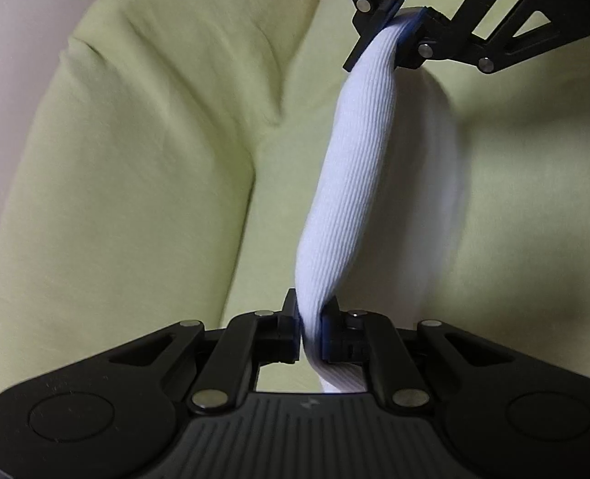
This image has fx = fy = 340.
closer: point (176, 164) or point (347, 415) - Point (347, 415).
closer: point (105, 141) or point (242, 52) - Point (105, 141).
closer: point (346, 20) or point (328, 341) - Point (328, 341).
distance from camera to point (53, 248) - 44.6 cm.
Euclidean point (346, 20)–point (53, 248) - 65.6 cm.
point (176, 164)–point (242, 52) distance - 27.1 cm.
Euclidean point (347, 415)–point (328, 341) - 4.8 cm.
